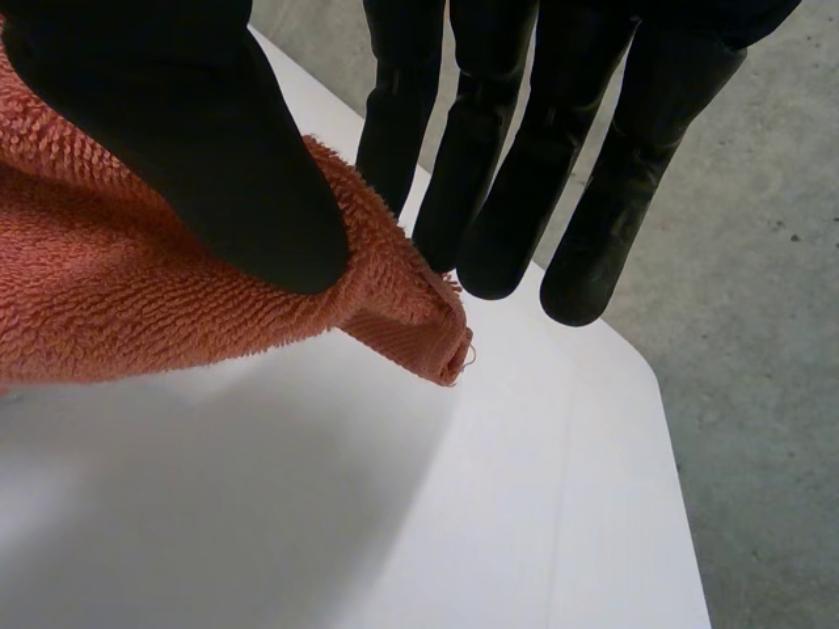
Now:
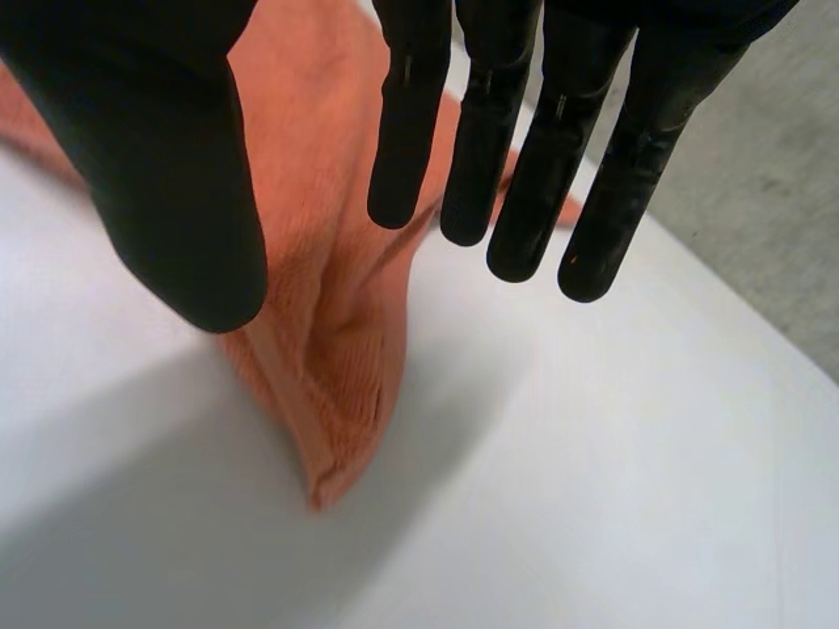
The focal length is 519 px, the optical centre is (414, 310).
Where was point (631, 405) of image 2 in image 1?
[415, 408]
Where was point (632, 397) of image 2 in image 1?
[418, 399]
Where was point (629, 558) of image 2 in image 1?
[390, 573]
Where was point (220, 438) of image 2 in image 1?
out of view
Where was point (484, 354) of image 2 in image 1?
[238, 378]
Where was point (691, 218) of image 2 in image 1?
hidden
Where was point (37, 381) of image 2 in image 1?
out of view
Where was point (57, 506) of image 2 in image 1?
out of view
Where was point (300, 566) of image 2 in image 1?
out of view
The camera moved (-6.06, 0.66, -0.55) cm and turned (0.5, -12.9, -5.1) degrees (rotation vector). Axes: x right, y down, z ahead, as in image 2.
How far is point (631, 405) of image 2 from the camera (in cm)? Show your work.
Match in image 1: (415, 408)
Lens distortion: small
Corrected for the turn = (415, 408) rotated by (-0.5, 12.9, 5.1) degrees = (525, 420)
Parallax in x = 525 - 631 = -106 px
Pixels from centre = 525 - 414 = 111 px
Depth = (focal length × move right - pixels from centre × move ahead) / parallax = (519 × (-6.06) - 111 × (-0.55)) / (-106) = (-3145.14 - (-61.05)) / (-106) = -3084.09 / (-106) = 29.1 cm
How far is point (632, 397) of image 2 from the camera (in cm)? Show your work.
Match in image 1: (418, 399)
Lens distortion: small
Corrected for the turn = (418, 399) rotated by (-0.5, 12.9, 5.1) degrees = (529, 411)
Parallax in x = 529 - 632 = -103 px
Pixels from centre = 529 - 414 = 115 px
Depth = (focal length × move right - pixels from centre × move ahead) / parallax = (519 × (-6.06) - 115 × (-0.55)) / (-103) = (-3145.14 - (-63.25)) / (-103) = -3081.89 / (-103) = 29.9 cm
